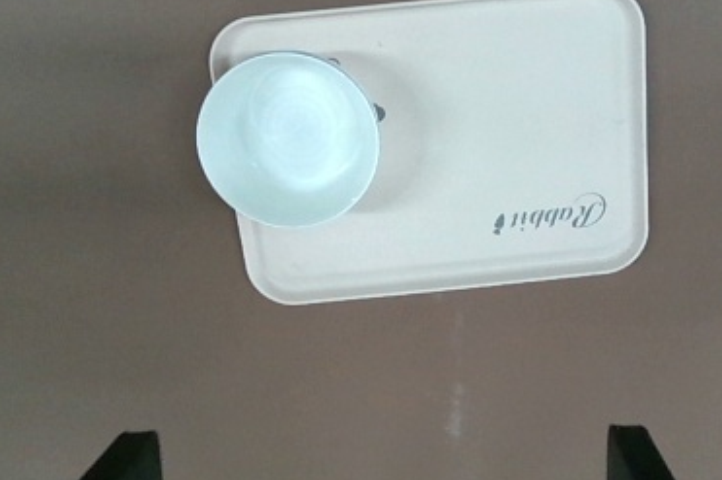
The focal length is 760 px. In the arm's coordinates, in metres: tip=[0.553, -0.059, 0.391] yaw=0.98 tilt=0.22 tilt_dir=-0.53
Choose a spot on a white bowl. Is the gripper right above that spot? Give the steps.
White bowl: pixel (285, 125)
Spot straight below the gripper: (413, 79)
Error right in the picture ≈ -0.090 m
Error up in the picture ≈ -0.027 m
Picture right, in the arm's axes = (cos(yaw), sin(yaw)) = (cos(0.98), sin(0.98)) = (0.557, 0.830)
Picture up, in the arm's axes = (-sin(yaw), cos(yaw)) = (-0.830, 0.557)
Move = error right × picture right + error up × picture up = -0.090 × (0.557, 0.830) + (-0.027) × (-0.830, 0.557) = (-0.028, -0.090) m
Goal = tip + move = (0.553, -0.059) + (-0.028, -0.090) = (0.525, -0.149) m
Distance to move = √((-0.028)² + (-0.090)²) = 0.094 m
Lined up (within 0.02 m)? 0.094 ≥ 0.02, so no
